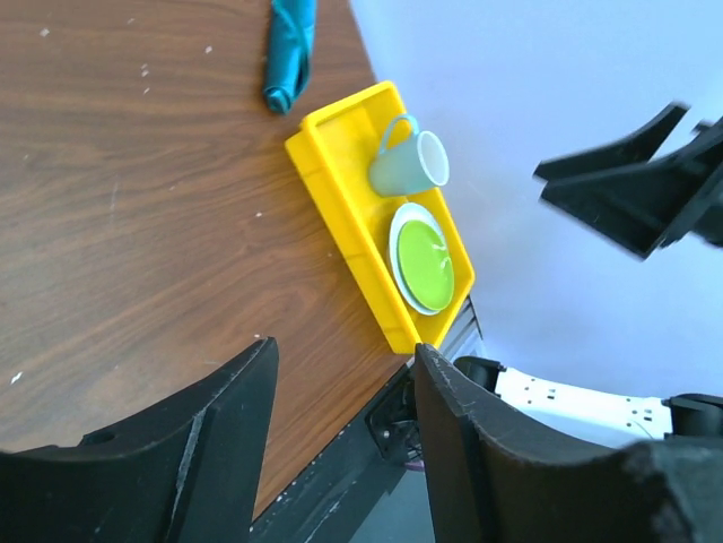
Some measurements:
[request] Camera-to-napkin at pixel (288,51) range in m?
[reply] ~0.563 meters
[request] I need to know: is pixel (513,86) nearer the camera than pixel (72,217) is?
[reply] No
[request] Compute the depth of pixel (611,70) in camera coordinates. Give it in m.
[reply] ~0.636 meters
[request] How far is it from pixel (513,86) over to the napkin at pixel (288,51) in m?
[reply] ~0.371 meters
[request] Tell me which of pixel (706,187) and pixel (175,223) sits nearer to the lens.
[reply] Pixel (706,187)
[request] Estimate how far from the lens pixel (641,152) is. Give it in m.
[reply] ~0.362 meters
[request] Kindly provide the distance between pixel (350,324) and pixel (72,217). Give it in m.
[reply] ~0.350 meters
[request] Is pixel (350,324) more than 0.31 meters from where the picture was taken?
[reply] Yes
